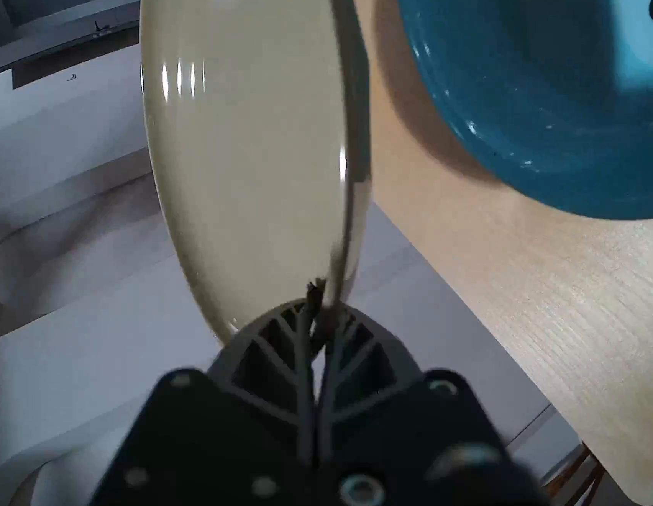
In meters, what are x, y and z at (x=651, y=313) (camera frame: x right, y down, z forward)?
(0.202, 0.042, 0.208)

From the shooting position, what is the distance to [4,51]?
8.998 ft

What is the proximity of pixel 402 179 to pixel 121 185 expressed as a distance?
2.113 metres

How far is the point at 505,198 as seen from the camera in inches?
10.81

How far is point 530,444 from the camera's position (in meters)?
1.148

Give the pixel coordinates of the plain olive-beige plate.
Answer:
[243, 101]

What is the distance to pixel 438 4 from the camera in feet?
0.602

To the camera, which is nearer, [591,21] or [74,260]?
[591,21]

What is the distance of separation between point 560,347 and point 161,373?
4.259 ft

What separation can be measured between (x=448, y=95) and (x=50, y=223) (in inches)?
92.38

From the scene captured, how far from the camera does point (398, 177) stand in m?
0.387

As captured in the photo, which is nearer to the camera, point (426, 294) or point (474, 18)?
point (474, 18)

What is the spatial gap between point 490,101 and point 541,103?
0.086ft

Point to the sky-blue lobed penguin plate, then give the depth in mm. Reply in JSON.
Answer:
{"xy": [609, 35], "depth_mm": 138}

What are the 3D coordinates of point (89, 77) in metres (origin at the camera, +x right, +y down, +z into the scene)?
(-2.007, -1.439, 2.768)

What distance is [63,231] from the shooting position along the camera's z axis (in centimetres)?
187.7

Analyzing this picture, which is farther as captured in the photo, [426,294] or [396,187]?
[426,294]

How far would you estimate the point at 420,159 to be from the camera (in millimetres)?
341

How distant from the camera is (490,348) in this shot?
1513mm
